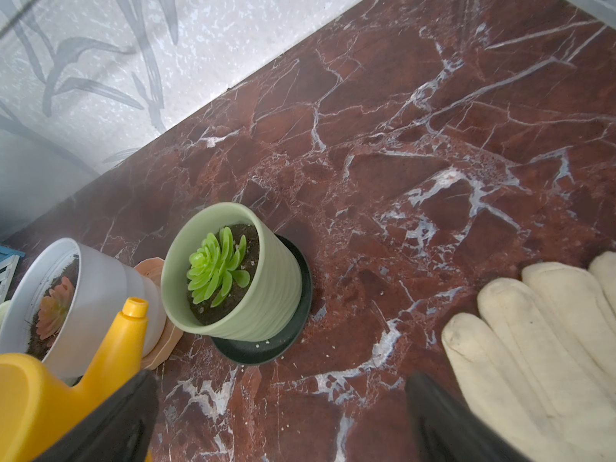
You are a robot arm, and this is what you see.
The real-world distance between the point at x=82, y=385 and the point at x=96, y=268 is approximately 130 mm.
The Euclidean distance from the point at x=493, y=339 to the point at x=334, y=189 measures 186 mm.
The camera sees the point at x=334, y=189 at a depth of 303 mm.
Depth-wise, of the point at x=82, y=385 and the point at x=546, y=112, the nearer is the point at x=82, y=385.
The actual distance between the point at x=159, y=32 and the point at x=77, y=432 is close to 522 mm.
